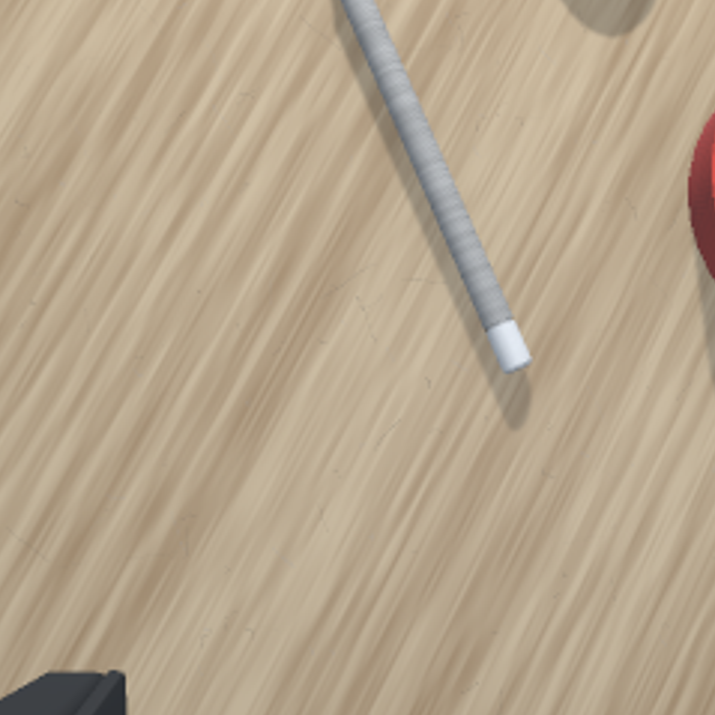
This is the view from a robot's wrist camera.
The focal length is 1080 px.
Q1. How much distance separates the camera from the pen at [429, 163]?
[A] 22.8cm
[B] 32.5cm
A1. B

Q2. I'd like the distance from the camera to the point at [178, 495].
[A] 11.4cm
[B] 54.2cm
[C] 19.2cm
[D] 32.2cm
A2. D

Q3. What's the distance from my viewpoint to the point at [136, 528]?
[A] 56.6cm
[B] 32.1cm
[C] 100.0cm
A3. B

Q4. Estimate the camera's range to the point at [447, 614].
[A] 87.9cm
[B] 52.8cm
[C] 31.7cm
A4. C

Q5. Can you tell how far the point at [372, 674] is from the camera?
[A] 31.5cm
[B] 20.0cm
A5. A

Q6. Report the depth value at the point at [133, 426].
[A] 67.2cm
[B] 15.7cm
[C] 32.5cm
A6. C

